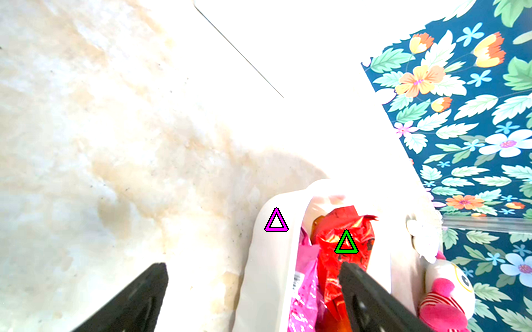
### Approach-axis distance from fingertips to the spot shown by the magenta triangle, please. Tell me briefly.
About 5.3 cm along the axis.

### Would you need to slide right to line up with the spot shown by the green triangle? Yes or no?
yes

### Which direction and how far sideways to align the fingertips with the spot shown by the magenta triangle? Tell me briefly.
1.3 cm to the right, roughly.

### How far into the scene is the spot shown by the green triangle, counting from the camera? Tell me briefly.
About 15.1 cm from the camera.

